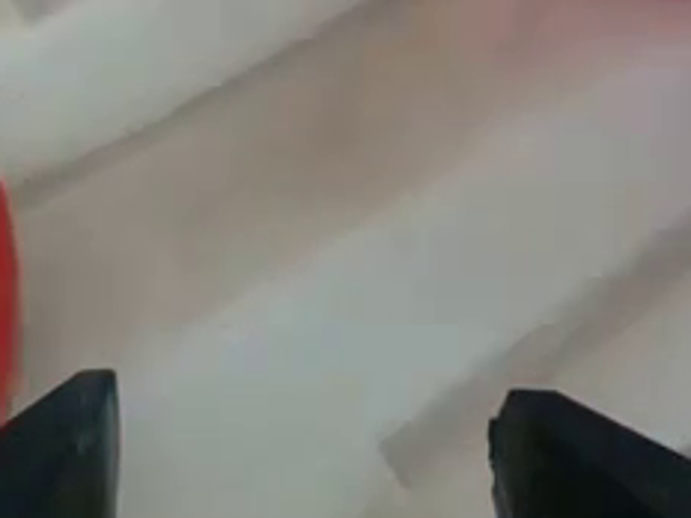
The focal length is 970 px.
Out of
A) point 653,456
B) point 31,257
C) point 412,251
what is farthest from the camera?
point 412,251

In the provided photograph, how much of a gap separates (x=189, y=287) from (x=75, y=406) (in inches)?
5.13

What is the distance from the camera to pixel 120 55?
237mm

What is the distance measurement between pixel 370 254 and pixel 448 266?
0.067 ft

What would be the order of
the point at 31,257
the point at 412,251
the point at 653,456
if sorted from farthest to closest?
the point at 412,251, the point at 31,257, the point at 653,456

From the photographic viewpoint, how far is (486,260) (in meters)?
0.25

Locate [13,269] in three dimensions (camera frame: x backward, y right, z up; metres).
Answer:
(-0.192, -0.069, -0.002)

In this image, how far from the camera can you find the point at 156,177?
0.23 metres

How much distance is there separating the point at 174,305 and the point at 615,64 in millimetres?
151

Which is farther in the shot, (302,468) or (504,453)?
(302,468)

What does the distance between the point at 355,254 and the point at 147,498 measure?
0.08 meters

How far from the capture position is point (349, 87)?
0.838ft

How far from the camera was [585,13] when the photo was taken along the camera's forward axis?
0.29 m

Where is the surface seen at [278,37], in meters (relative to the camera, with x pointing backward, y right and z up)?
(-0.254, -0.018, 0.059)

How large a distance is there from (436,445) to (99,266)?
87mm

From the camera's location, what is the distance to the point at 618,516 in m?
0.08

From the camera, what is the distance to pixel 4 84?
0.22m

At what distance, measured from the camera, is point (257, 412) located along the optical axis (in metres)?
0.21

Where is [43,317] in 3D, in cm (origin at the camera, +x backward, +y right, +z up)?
(-20.7, -6.7, -1.3)

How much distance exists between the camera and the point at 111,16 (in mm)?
240

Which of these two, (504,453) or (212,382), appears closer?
(504,453)

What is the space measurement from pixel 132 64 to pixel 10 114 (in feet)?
0.11
